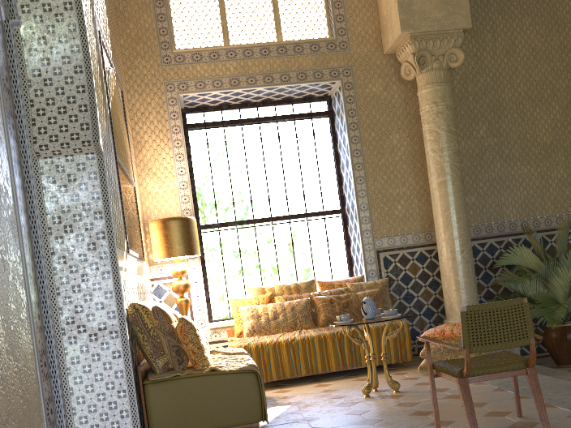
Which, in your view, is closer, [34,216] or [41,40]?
[34,216]

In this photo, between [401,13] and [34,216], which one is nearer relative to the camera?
[34,216]

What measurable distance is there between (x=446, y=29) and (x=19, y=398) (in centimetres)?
1046

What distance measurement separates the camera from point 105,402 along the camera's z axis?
23.0 ft

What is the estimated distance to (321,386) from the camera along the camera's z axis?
409 inches

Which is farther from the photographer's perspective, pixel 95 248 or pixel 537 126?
pixel 537 126

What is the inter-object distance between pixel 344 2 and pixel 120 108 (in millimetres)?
4736

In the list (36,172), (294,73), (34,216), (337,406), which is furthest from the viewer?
(294,73)

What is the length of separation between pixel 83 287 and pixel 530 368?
432 cm

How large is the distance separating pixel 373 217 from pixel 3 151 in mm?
9675

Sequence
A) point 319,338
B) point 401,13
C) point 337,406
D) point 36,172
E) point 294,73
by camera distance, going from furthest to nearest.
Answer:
point 294,73 > point 401,13 > point 319,338 > point 337,406 > point 36,172

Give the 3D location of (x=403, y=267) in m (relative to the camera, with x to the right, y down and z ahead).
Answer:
(2.09, 0.95, 12.61)

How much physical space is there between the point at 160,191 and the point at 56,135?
518cm

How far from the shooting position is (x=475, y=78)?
1314 cm

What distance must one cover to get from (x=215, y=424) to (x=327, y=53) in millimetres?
7505

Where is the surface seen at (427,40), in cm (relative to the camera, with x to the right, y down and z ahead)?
(233, -281, 1201)

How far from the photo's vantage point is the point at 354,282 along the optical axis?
12308 mm

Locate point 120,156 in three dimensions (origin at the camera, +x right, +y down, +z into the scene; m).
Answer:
(-2.10, -0.72, 9.37)

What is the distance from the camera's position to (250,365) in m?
7.85

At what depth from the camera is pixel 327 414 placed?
819 cm

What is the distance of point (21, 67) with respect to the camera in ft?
23.7

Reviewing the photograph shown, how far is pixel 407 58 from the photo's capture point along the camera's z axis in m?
12.4

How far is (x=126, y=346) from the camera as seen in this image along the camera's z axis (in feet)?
23.2
